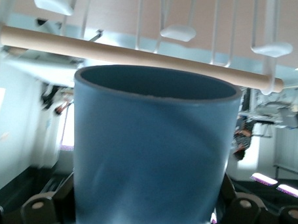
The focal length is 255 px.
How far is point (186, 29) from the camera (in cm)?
24.8
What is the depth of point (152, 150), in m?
0.086
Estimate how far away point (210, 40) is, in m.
0.650
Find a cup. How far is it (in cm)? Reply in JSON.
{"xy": [151, 145], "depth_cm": 8.5}
